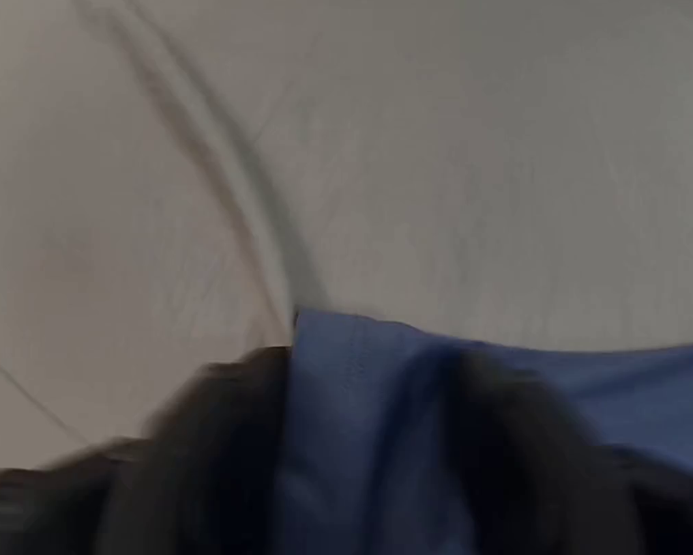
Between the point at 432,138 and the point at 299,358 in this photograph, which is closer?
the point at 299,358

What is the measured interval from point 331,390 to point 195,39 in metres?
0.21

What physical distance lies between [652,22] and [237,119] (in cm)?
45.0

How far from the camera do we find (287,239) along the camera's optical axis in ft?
0.42

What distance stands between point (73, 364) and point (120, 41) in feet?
0.67

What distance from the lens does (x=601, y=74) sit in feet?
0.64

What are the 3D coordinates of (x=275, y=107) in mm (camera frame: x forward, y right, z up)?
(161, -33, 75)

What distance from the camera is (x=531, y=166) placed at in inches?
5.91

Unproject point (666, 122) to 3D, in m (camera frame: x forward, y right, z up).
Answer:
(0.175, 0.203, 0.086)

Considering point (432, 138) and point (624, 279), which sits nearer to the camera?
point (624, 279)

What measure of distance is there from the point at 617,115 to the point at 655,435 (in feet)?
0.56

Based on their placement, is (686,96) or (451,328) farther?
(686,96)

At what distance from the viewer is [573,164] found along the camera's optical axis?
15.2cm

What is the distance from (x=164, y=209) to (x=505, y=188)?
0.435ft

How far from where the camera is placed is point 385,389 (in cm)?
10.7

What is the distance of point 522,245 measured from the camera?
0.430ft

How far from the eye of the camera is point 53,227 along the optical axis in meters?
0.13

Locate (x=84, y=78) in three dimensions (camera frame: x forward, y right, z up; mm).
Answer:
(173, -156, 105)

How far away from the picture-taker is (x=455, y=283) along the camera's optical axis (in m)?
0.12

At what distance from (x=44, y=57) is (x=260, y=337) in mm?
256

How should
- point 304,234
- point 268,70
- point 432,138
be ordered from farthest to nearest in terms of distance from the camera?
1. point 268,70
2. point 432,138
3. point 304,234

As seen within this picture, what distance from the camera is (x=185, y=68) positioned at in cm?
17.5

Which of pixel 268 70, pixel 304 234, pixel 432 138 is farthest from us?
pixel 268 70
